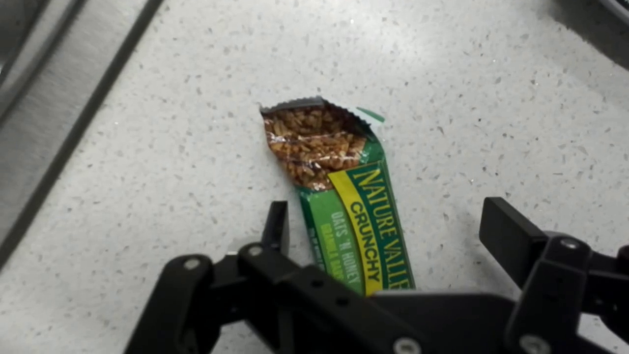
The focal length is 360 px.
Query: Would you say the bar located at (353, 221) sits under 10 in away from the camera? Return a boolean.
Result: True
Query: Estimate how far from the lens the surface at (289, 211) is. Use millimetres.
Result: 177
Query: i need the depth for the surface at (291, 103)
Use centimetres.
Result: 15.6
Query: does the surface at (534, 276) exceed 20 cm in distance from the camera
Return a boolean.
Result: False
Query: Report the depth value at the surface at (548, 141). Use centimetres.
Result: 17.8
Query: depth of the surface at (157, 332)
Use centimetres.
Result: 8.0
